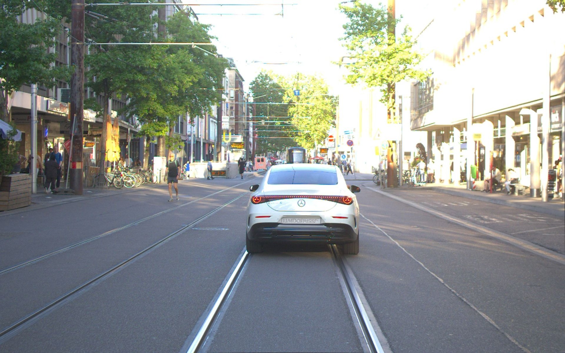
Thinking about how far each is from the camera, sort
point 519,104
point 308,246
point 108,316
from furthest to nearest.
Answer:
point 519,104, point 308,246, point 108,316

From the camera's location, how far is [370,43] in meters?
61.0

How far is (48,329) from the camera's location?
9.03m

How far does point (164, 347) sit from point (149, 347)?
0.40 feet

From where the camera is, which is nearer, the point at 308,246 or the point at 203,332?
the point at 203,332

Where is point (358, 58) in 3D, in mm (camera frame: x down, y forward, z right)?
(-6822, 60693, 4672)

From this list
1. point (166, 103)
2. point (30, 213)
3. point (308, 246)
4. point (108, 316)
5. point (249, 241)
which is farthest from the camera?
point (166, 103)

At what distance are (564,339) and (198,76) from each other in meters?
53.4

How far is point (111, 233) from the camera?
2087 cm

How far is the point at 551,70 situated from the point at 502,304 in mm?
29666

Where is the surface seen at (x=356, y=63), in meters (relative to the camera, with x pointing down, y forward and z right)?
(-6.89, 63.69, 4.80)

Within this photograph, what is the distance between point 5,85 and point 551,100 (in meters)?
20.8

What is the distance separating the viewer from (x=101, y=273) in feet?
44.5

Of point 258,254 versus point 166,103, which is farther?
point 166,103

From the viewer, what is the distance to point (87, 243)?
18.3 metres

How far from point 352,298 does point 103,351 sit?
12.9ft

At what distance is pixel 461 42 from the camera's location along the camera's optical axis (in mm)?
62589

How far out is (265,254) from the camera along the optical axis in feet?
52.1

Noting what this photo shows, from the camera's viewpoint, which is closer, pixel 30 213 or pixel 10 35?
pixel 30 213

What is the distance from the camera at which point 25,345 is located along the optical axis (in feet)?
27.0

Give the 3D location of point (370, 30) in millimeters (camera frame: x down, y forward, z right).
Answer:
(-8657, 61682, 5520)

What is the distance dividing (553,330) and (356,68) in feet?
169

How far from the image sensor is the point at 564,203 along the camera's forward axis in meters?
35.5
